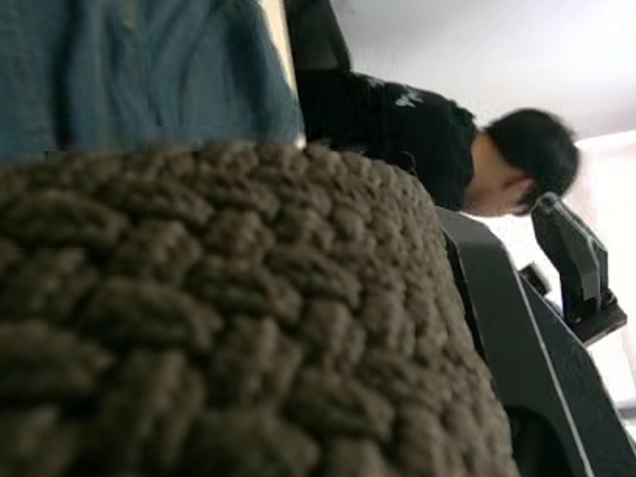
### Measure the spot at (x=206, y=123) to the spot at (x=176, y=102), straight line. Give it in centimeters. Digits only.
4.6

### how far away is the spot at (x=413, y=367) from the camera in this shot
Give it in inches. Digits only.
2.4

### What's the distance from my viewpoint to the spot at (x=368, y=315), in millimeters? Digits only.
62

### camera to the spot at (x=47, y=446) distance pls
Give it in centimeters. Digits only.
4.9

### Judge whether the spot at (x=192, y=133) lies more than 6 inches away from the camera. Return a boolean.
true

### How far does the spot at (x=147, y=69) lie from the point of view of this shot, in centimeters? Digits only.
28.9

